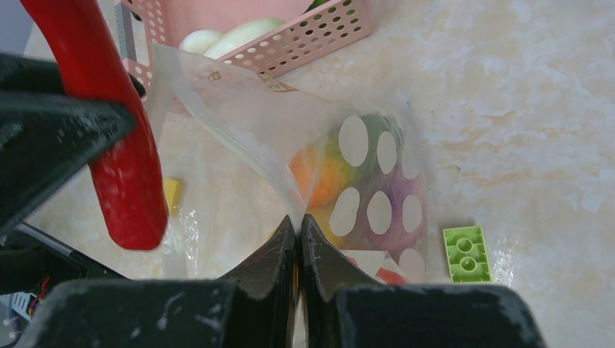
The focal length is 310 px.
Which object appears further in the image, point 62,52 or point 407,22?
point 407,22

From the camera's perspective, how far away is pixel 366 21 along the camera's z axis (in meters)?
0.32

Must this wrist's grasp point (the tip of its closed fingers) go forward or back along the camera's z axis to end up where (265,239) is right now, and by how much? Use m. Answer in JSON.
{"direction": "forward", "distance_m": 0.214}

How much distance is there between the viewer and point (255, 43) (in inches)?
11.98

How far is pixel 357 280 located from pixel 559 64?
32.6 centimetres

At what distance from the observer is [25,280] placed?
455 mm

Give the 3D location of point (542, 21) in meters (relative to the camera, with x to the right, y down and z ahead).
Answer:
(0.221, -0.146, 0.292)

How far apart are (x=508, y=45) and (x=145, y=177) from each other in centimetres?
33.6

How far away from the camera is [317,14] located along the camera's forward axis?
29.1 cm

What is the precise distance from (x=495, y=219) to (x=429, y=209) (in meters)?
0.06

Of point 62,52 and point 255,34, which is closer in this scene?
point 62,52

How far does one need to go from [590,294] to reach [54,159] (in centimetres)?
36.9

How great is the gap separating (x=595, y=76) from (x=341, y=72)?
0.23 meters

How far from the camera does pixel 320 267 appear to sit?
0.09m

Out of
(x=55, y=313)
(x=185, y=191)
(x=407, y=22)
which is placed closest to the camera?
(x=55, y=313)

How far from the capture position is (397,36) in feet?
1.11

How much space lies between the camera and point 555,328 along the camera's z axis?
25.8 cm

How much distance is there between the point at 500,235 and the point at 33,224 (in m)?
0.68

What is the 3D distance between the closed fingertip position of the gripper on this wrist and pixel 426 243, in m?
0.20

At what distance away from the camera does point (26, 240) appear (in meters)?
0.51

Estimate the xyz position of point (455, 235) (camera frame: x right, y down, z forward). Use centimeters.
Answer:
(13.2, 5.3, 27.9)

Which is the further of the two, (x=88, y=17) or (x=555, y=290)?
(x=555, y=290)

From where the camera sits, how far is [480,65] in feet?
1.00

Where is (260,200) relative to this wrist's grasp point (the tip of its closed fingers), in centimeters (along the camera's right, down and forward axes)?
(-5.2, 0.8, 22.2)

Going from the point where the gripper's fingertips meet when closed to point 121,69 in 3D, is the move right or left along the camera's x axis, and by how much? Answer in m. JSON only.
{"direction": "left", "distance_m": 0.067}

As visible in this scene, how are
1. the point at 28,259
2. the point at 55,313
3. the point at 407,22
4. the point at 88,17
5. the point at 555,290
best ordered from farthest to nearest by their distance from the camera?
1. the point at 28,259
2. the point at 407,22
3. the point at 555,290
4. the point at 88,17
5. the point at 55,313

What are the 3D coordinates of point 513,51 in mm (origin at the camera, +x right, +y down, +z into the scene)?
(197, -120, 297)
